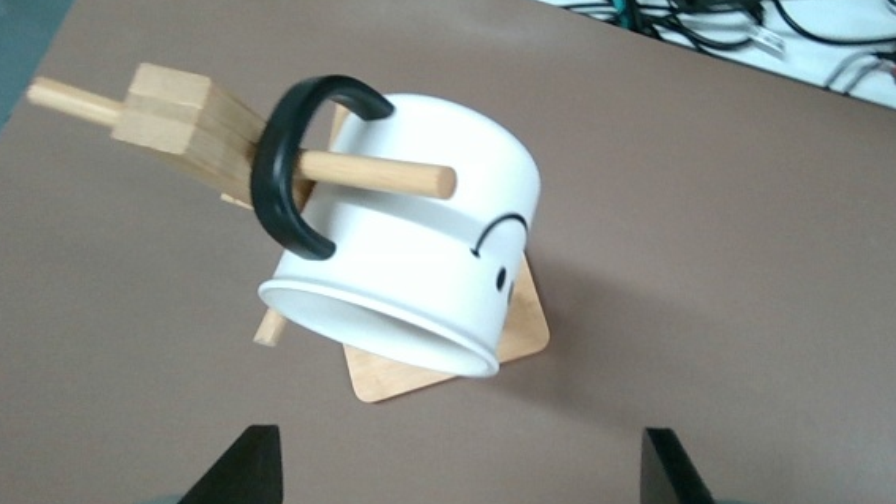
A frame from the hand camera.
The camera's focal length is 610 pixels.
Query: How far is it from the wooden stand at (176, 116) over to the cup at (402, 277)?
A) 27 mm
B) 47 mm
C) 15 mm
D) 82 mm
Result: D
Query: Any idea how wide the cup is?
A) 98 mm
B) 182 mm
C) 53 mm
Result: A
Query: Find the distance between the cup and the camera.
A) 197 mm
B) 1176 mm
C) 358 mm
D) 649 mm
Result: A
